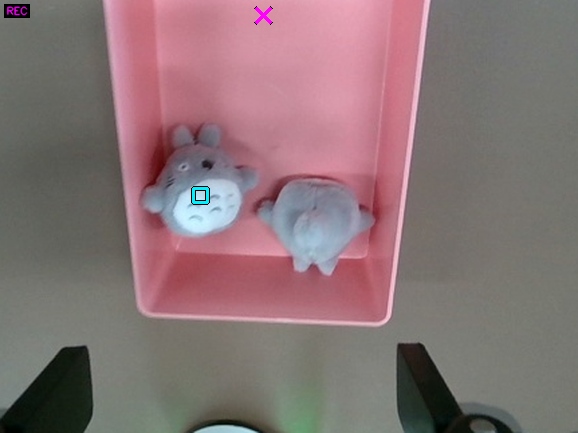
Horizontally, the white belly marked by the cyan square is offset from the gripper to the left.
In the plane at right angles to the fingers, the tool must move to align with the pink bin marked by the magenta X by 0.00 m right and 0.16 m up.
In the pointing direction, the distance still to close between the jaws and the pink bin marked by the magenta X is 0.34 m.
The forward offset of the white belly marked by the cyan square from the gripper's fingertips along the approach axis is 0.32 m.
